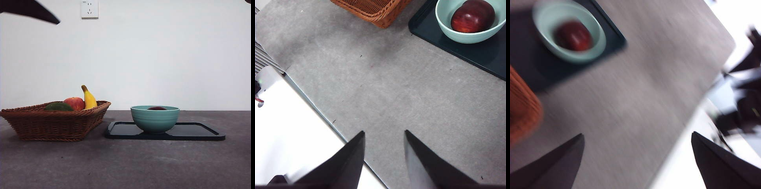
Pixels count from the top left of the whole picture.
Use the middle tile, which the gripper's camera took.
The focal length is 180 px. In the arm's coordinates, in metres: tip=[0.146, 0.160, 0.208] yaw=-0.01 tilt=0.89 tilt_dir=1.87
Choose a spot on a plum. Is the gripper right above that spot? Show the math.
Plum: at (472, 16)
Spot straight below the gripper: (424, 163)
Error right in the picture ≈ 0.107 m
Error up in the picture ≈ 0.215 m
Picture right, in the arm's axes = (cos(yaw), sin(yaw)) = (cos(-0.01), sin(-0.01)) = (1.000, -0.010)
Picture up, in the arm's axes = (-sin(yaw), cos(yaw)) = (0.010, 1.000)
Move = error right × picture right + error up × picture up = 0.107 × (1.000, -0.010) + 0.215 × (0.010, 1.000) = (0.109, 0.214) m
Goal = tip + move = (0.146, 0.160) + (0.109, 0.214) = (0.255, 0.374) m
Length of the move = √(0.109² + 0.214²) = 0.240 m
Lined up (within 0.02 m)? 0.240 ≥ 0.02, so no
